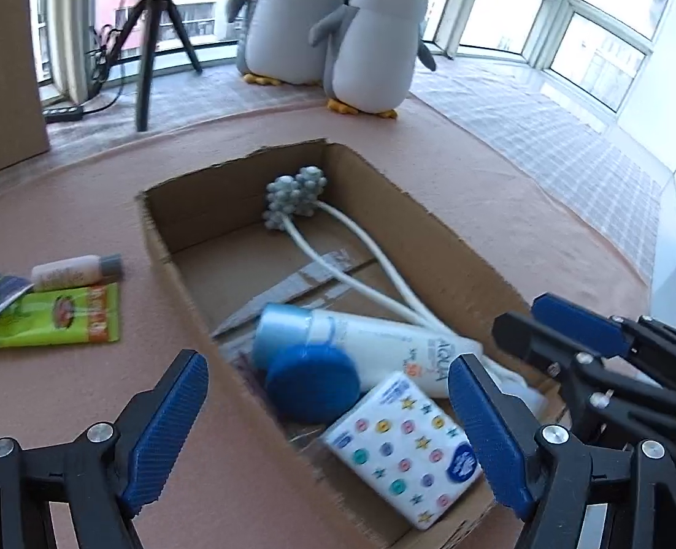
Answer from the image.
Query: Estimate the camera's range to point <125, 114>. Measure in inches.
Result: approx. 14.9 in
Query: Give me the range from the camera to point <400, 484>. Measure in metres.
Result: approx. 0.166 m
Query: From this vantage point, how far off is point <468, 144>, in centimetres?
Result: approx. 50.9 cm
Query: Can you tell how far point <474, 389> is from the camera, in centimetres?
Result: approx. 9.5 cm
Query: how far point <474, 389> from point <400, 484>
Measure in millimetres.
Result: approx. 103 mm
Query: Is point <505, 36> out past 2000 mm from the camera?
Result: no
